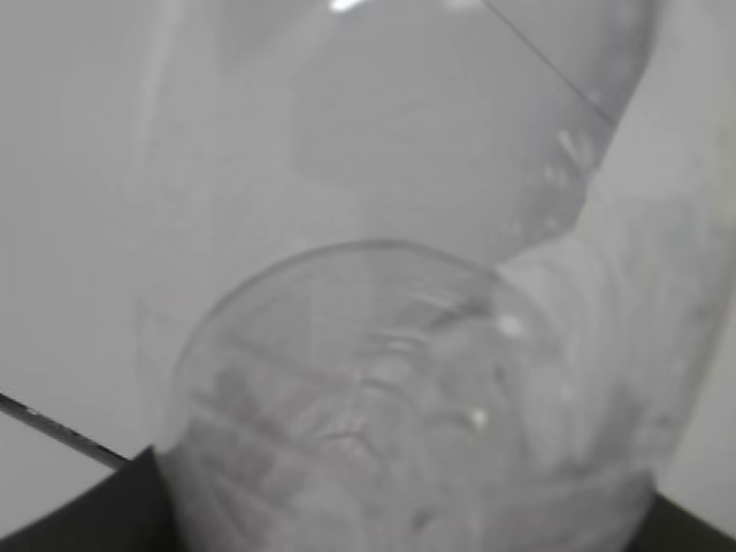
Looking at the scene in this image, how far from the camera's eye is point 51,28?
0.911 ft

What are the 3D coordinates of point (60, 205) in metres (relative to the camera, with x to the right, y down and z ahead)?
(-0.152, -0.026, 0.281)

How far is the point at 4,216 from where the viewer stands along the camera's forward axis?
27.8cm

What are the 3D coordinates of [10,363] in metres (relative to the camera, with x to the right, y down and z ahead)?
(-0.174, 0.052, 0.279)

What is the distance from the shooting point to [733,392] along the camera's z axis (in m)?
0.246

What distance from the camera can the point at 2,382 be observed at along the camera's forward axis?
278mm

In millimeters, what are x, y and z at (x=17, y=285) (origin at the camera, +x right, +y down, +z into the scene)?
(-171, 14, 279)

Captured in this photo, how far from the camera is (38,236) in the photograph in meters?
0.280

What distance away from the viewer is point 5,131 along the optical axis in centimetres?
27.7

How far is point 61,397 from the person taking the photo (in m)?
0.281

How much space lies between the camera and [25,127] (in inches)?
10.95

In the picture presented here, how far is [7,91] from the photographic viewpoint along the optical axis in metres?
0.276
